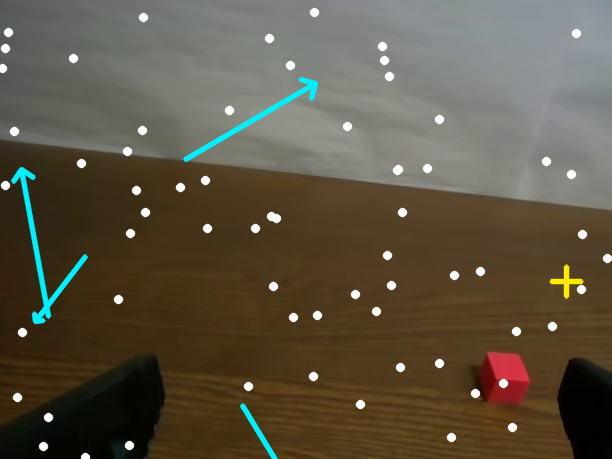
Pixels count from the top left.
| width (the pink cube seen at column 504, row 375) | 1.4 inches |
